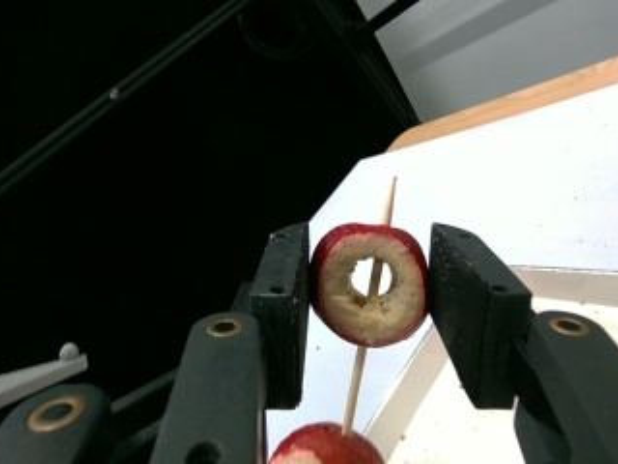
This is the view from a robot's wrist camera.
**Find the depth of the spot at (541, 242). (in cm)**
25.3 centimeters

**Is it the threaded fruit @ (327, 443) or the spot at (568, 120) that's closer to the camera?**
the threaded fruit @ (327, 443)

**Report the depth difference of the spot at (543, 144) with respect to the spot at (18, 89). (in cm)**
-66.0 centimeters

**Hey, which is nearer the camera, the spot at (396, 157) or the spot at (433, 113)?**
the spot at (396, 157)

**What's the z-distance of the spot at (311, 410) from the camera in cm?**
28.8 centimeters

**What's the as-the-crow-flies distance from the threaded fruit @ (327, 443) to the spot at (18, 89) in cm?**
117.0 centimeters

